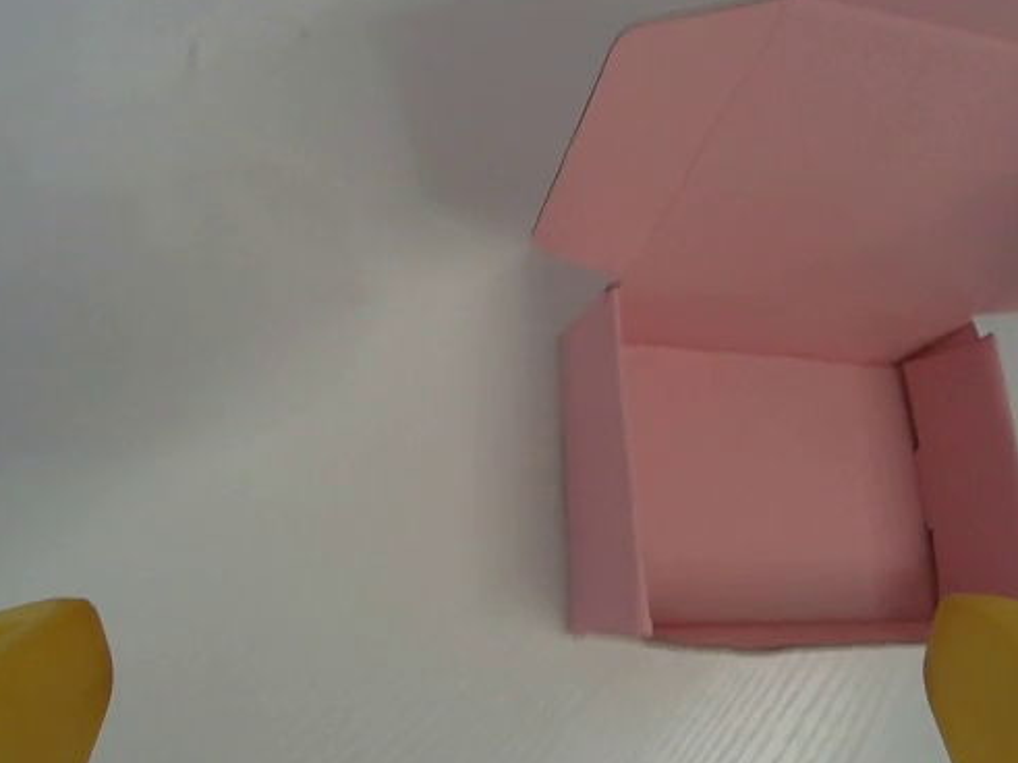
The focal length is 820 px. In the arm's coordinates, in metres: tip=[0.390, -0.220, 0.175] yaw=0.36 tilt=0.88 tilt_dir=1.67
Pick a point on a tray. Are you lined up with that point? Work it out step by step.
Tray: pixel (770, 486)
Where the gripper would land if it went straight down: (360, 652)
Gap right in the image ≈ 0.144 m
Gap up in the image ≈ 0.058 m
Image right, in the arm's axes = (cos(yaw), sin(yaw)) = (cos(0.36), sin(0.36)) = (0.936, 0.352)
Image up, in the arm's axes = (-sin(yaw), cos(yaw)) = (-0.352, 0.936)
Move = gap right · image right + gap up · image up = 0.144 · (0.936, 0.352) + 0.058 · (-0.352, 0.936) = (0.114, 0.105) m
Goal = tip + move = (0.390, -0.220) + (0.114, 0.105) = (0.504, -0.115) m
Distance to move = √(0.114² + 0.105²) = 0.155 m
Lined up (within 0.02 m)? 0.155 ≥ 0.02, so no
